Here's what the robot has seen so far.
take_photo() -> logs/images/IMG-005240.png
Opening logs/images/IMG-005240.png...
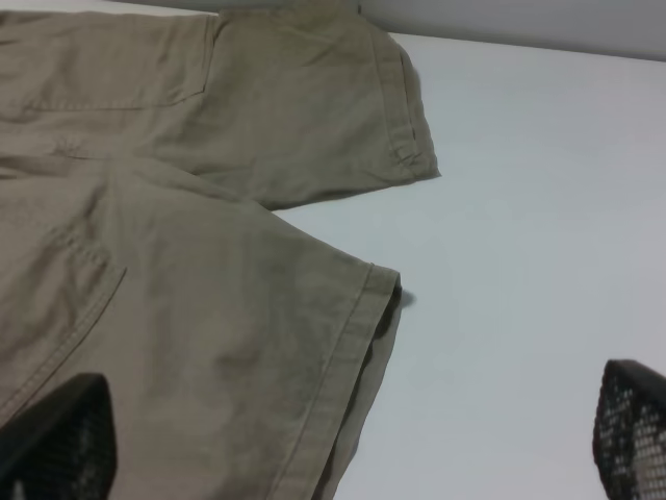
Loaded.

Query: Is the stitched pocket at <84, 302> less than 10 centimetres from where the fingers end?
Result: no
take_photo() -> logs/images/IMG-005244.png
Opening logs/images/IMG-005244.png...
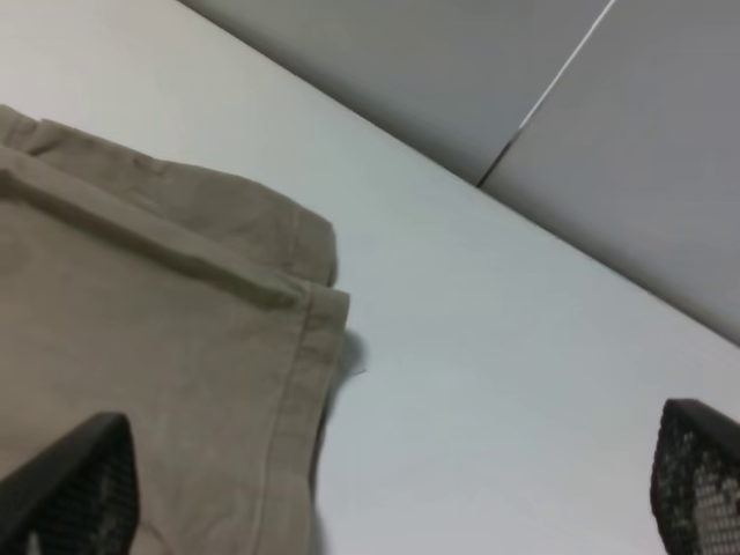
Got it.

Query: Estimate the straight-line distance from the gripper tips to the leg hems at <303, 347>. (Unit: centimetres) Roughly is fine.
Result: 26 centimetres
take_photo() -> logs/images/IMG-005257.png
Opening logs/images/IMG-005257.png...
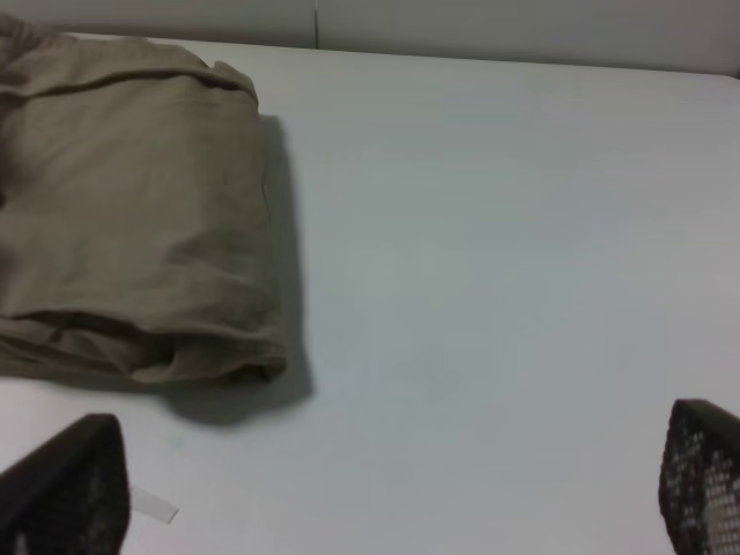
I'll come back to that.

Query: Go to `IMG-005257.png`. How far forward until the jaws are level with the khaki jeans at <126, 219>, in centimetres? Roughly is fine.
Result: 27 centimetres
